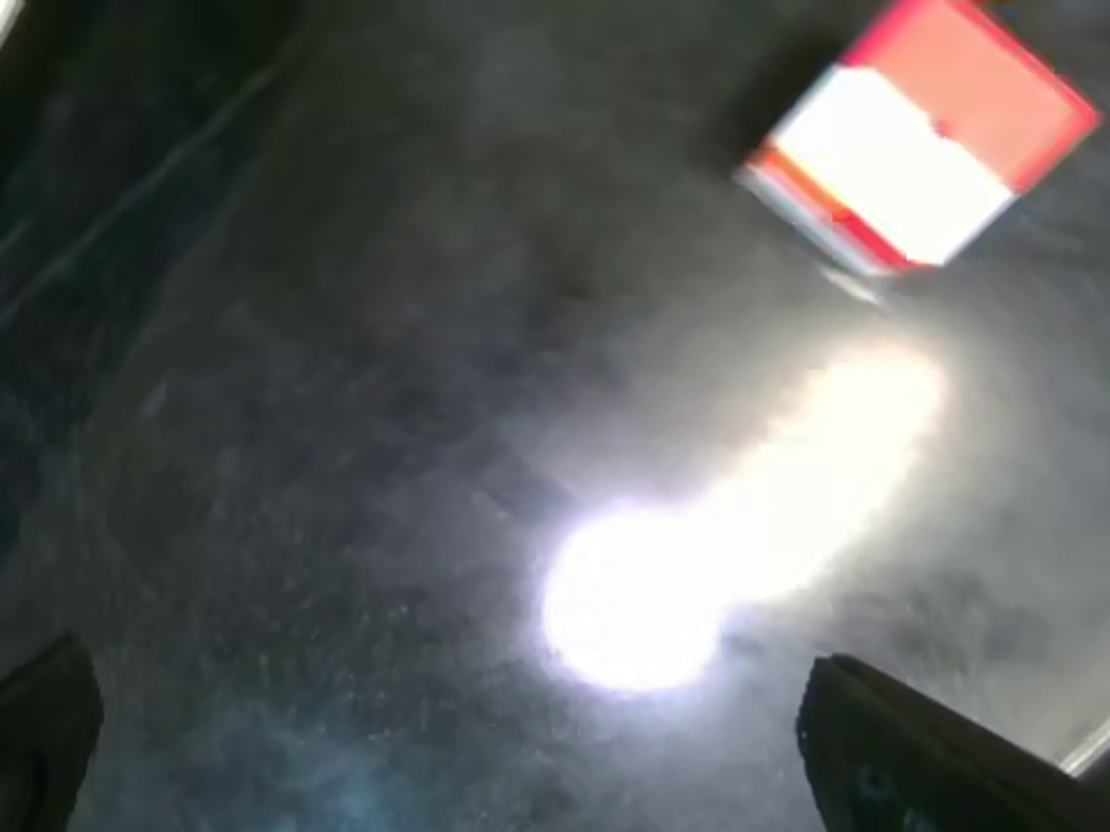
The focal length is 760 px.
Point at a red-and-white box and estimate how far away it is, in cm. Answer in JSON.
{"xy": [914, 139], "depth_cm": 19.3}
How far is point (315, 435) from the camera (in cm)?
27.5
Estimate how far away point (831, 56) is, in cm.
23.2
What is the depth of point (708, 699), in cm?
26.5
